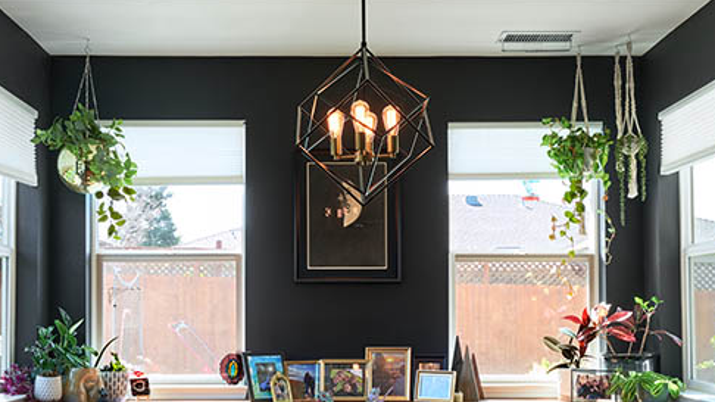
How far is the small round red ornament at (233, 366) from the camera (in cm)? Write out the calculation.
Edge pixels: (231, 352), (231, 385)
Real span ≈ 20.6 cm
Apparent span = 385 − 352 = 33 px
Focal length ≈ 670 px
Distance = focal length × real span / apparent span = 670 × 20.6 / 33 = 418.2 cm
